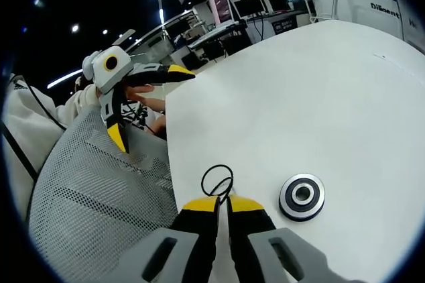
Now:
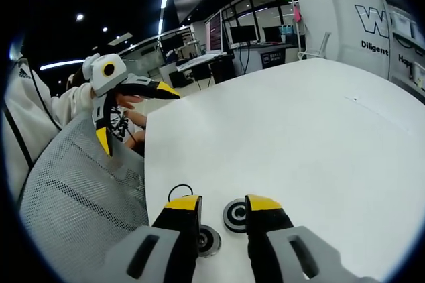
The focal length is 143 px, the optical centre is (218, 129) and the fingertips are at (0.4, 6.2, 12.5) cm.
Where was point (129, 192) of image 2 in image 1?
[155, 182]
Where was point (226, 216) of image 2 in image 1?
[283, 199]
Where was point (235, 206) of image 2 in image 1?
[297, 184]
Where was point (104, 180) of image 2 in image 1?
[125, 175]
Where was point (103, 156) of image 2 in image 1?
[120, 152]
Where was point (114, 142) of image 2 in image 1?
[131, 136]
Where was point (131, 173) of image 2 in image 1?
[158, 162]
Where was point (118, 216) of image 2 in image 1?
[142, 215]
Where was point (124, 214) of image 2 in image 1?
[149, 210]
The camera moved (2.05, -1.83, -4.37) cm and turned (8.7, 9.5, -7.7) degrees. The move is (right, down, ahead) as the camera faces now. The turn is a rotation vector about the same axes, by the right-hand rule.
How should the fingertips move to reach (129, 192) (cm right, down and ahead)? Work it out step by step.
Same point in image 1: (155, 182)
Lens distortion: too large to triangulate
Estimated depth ≈ 21.6 cm
Right of the camera ≈ -17.3 cm
Down from the camera ≈ 12.1 cm
From the fingertips = (right, down, depth) − fingertips = (-17.3, 12.1, 21.6) − (0.4, 6.2, 12.5) = (-17.7, 5.9, 9.1) cm
Is that point where the fingertips would close? no
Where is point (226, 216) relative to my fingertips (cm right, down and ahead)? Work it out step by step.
Same point in image 1: (283, 199)
Lens distortion: too large to triangulate
Estimated depth ≈ 14.4 cm
Right of the camera ≈ 0.9 cm
Down from the camera ≈ 10.2 cm
From the fingertips = (right, down, depth) − fingertips = (0.9, 10.2, 14.4) − (0.4, 6.2, 12.5) = (0.5, 4.0, 1.9) cm
Is that point where the fingertips would close? no
